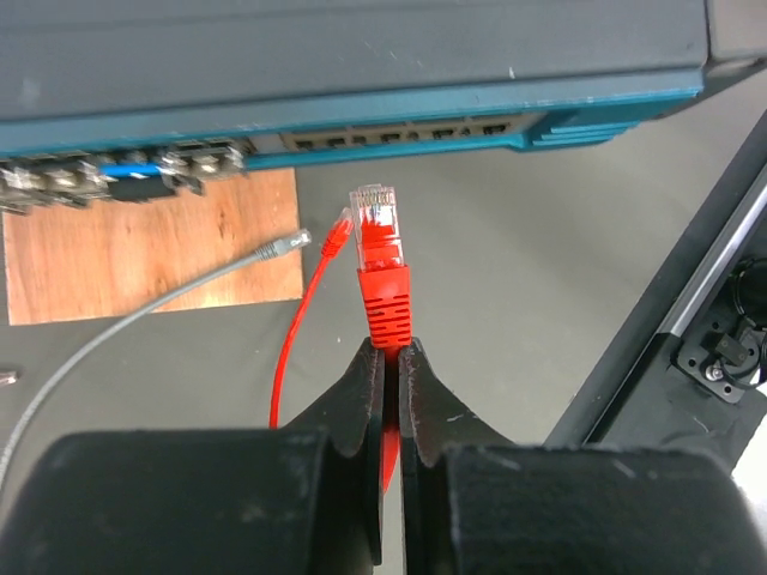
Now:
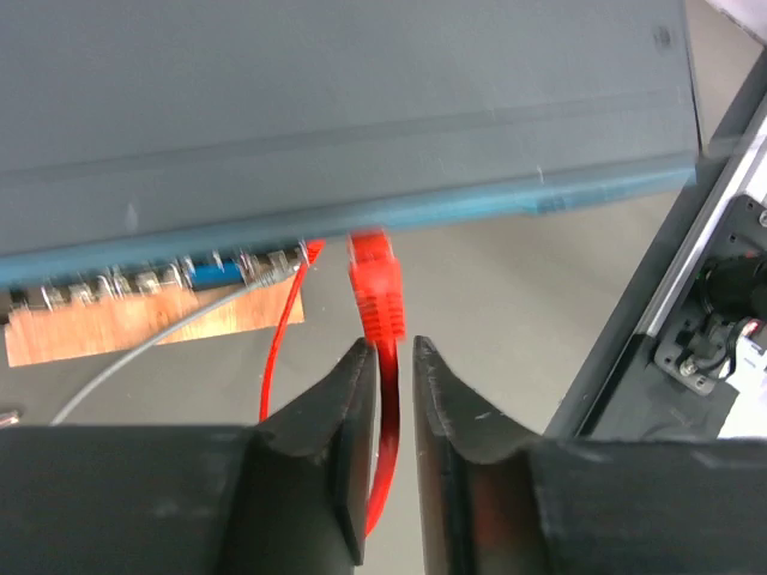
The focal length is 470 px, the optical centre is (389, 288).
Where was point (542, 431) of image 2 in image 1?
[545, 433]
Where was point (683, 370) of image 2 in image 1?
[709, 375]
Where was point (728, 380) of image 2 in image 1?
[758, 388]
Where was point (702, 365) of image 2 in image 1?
[731, 371]
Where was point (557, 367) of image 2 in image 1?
[570, 363]
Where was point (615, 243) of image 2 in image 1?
[640, 236]
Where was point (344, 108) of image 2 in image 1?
out of view
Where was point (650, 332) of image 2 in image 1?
[674, 331]
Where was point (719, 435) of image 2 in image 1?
[746, 448]
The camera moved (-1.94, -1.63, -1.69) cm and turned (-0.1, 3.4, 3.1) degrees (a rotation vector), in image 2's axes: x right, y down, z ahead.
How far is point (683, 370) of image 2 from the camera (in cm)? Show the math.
In image 1: (709, 375)
Lens distortion: small
Corrected for the turn = (709, 375) rotated by (0.1, -3.4, -3.1) degrees = (674, 355)
Disparity in y = 355 - 370 = -15 px
Pixels from centre = 355 - 288 = 67 px
Depth = (focal length * move down - pixels from centre * move ahead) / disparity = (470 * (-1.63) - 67 * (-1.69)) / (-15) = (-766.1 - (-113.23)) / (-15) = -652.87 / (-15) = 43.5 cm
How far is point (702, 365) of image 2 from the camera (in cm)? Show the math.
In image 1: (731, 371)
Lens distortion: small
Corrected for the turn = (731, 371) rotated by (0.1, -3.4, -3.1) degrees = (694, 350)
Disparity in y = 350 - 365 = -15 px
Pixels from centre = 350 - 288 = 62 px
Depth = (focal length * move down - pixels from centre * move ahead) / disparity = (470 * (-1.63) - 62 * (-1.69)) / (-15) = (-766.1 - (-104.78)) / (-15) = -661.32 / (-15) = 44.1 cm
